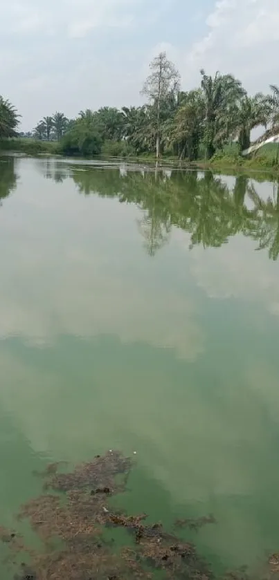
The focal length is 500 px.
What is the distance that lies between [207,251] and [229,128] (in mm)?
27799

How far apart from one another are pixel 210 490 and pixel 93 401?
1124mm

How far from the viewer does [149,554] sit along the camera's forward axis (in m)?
2.39

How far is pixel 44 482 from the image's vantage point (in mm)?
2855

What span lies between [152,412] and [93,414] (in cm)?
43

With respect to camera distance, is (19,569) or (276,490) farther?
(276,490)

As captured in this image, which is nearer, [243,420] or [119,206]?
[243,420]

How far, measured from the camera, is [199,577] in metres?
2.29

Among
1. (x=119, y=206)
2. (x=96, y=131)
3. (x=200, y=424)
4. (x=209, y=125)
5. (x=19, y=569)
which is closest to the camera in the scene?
(x=19, y=569)

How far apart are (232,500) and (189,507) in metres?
0.27

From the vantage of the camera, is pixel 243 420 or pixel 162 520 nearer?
pixel 162 520

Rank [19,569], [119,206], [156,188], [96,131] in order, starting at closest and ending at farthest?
1. [19,569]
2. [119,206]
3. [156,188]
4. [96,131]

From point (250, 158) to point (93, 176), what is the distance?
51.4ft

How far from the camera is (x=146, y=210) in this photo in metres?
13.0

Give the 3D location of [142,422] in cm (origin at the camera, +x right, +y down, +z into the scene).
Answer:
(2, 92, 345)

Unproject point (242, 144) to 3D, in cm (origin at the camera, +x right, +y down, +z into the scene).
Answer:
(722, -1018, 3494)

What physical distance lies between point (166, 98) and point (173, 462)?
1786 inches

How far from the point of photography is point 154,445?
323cm

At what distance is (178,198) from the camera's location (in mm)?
15328

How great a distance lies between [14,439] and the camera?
320 cm

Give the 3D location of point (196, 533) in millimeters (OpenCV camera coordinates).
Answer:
(294, 1246, 2551)

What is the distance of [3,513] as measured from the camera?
2.59m

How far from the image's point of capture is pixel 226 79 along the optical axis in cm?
3541
